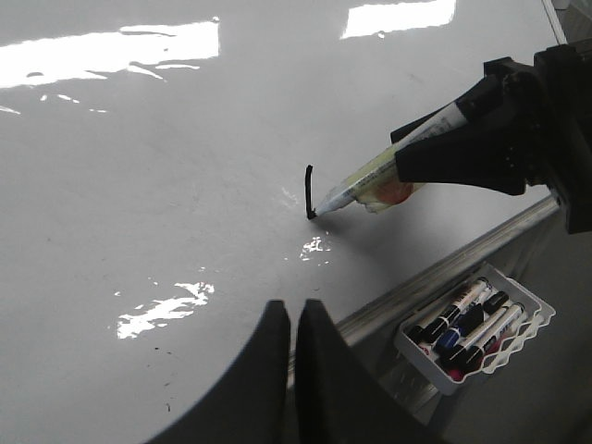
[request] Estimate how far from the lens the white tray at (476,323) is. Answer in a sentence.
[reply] In camera coordinates, the white tray at (476,323) has a depth of 56.3 cm.
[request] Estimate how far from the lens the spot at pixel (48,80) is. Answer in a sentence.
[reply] In camera coordinates, the spot at pixel (48,80) has a depth of 25.2 cm.
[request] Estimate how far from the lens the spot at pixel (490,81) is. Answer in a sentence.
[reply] In camera coordinates, the spot at pixel (490,81) has a depth of 27.4 cm.
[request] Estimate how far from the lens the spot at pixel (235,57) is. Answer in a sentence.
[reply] In camera coordinates, the spot at pixel (235,57) has a depth of 31.6 cm.
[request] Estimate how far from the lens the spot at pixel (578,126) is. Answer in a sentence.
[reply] In camera coordinates, the spot at pixel (578,126) has a depth of 23.2 cm.
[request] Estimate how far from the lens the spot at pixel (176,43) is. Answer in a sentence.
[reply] In camera coordinates, the spot at pixel (176,43) has a depth of 29.5 cm.
